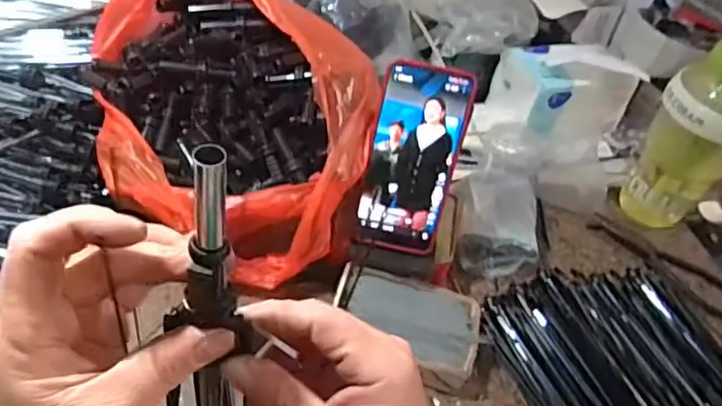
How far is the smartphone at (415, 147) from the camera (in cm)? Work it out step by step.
Edge pixels: (435, 64), (395, 252)
Real span across the line of sight ≈ 17.1 cm
Span in the image = √((435 − 395)² + (252 − 64)²) = 192 px
Focal length ≈ 610 px
Depth = focal length × real span / span in the image = 610 × 17.1 / 192 = 54.3 cm
